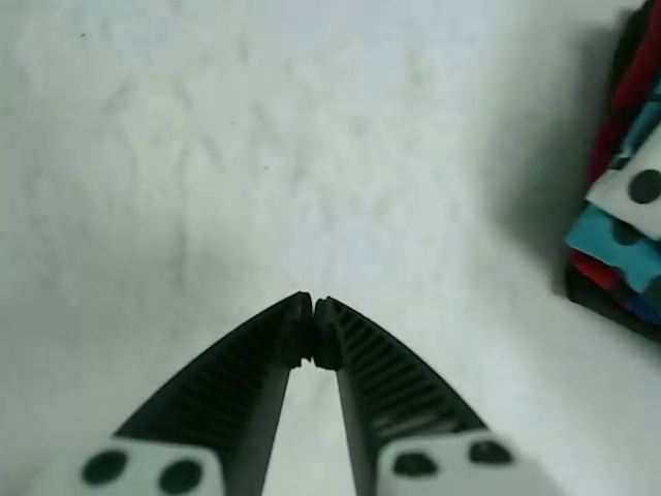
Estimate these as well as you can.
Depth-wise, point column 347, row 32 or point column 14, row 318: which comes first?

Point column 14, row 318

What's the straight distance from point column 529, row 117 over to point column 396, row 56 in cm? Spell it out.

Seven centimetres

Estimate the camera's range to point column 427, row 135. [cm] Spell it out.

Twenty-one centimetres

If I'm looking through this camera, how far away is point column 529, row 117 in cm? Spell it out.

Twenty-two centimetres

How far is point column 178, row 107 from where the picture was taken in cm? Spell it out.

Twenty centimetres

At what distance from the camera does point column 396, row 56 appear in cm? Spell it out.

Twenty-two centimetres

